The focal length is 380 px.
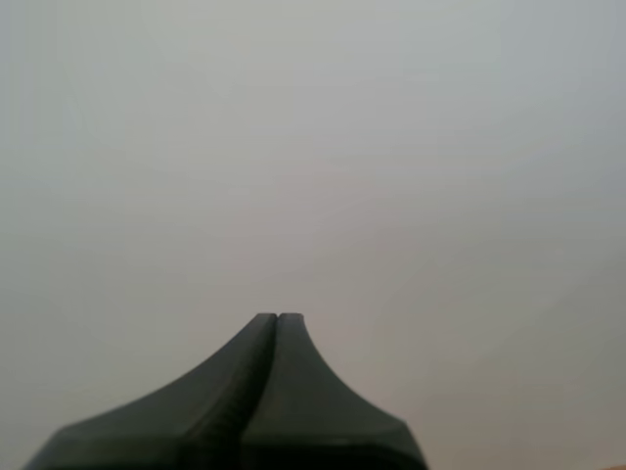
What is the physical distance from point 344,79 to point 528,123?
0.19m

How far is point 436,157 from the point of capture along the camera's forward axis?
0.38 meters

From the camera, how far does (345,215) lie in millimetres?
389

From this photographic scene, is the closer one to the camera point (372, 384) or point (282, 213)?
point (282, 213)

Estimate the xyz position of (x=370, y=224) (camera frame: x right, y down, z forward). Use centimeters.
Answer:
(5.2, -1.0, 39.5)

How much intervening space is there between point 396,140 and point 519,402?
1.320ft

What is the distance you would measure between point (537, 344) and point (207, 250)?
41.7 centimetres

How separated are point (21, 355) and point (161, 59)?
0.35 meters

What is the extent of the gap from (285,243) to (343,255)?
0.06 m

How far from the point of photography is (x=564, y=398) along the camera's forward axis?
51.6 centimetres

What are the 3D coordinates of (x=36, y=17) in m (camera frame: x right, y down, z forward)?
(-0.239, -0.183, 0.319)

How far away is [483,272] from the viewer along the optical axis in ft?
1.41

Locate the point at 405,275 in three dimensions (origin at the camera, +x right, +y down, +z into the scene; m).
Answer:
(0.094, 0.046, 0.420)

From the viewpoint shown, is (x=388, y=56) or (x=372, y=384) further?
(x=372, y=384)

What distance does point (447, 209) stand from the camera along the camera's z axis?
396 mm

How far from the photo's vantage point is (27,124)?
34.5 cm

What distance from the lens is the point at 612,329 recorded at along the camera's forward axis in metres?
0.48

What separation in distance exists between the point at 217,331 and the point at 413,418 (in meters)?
0.29

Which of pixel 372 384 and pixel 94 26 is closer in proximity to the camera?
pixel 94 26

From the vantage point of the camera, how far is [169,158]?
358mm

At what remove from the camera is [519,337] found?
46.9 centimetres
